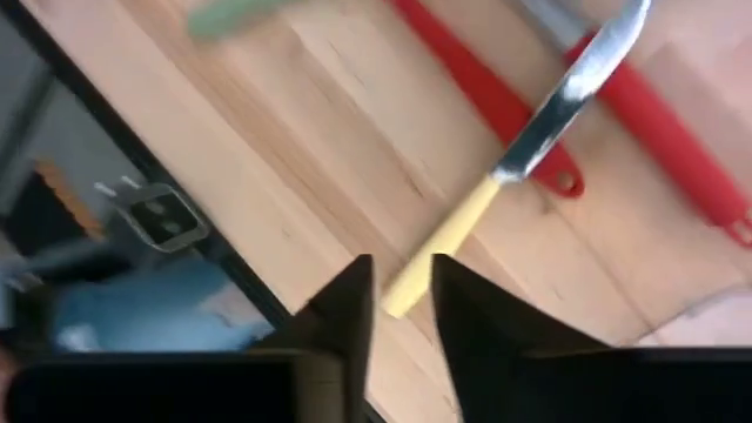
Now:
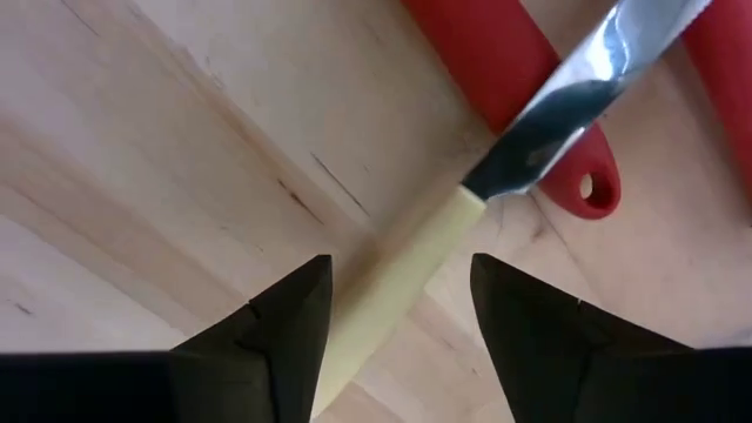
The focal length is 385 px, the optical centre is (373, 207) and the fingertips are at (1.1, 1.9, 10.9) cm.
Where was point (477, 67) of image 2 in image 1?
[498, 115]
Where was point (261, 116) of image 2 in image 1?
[392, 135]
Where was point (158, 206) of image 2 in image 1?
[348, 181]
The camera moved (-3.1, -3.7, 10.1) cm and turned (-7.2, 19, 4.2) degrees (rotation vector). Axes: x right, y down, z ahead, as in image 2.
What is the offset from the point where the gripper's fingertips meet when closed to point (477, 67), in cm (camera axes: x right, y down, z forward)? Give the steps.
In image 1: (498, 115)
Lens distortion: small
Without the rotation = (498, 115) rotated by (7.2, -19, -4.2) degrees = (360, 63)
Disparity in x = 360 - 477 = -117 px
Pixels from centre = 360 - 373 = -13 px
Depth = (focal length * move right - pixels from centre * move ahead) / disparity = (385 * (-3.1) - (-13) * 10.1) / (-117) = (-1193.5 - (-131.3)) / (-117) = -1062.2 / (-117) = 9.1 cm
Right of the camera = (x - centre x) * depth / focal length = (477 - 373) * 9.1 / 385 = 2.5 cm
Down from the camera = (y - centre y) * depth / focal length = (67 - 207) * 9.1 / 385 = -3.3 cm
Offset = (right, down, depth) - fingertips = (2.5, -3.3, 9.1) - (1.1, 1.9, 10.9) = (1.4, -5.2, -1.8) cm
Between the fingers? no
